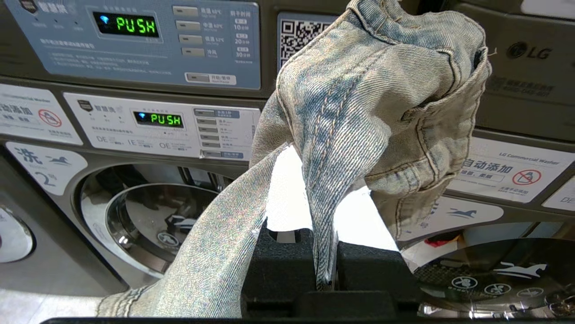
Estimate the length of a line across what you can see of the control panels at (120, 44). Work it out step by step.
Actual span ≈ 28.1 cm
Endpoints: (30, 44), (259, 44)
Apparent span = 259 - 30 = 229 px
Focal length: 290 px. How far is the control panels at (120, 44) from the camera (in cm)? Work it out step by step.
Distance = focal length * actual span / apparent span = 290 * 28.1 / 229 = 35.6 cm
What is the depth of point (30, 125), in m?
0.459
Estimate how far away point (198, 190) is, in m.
0.558
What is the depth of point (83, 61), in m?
0.360
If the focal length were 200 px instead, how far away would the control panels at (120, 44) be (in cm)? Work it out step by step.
Distance = focal length * actual span / apparent span = 200 * 28.1 / 229 = 24.5 cm
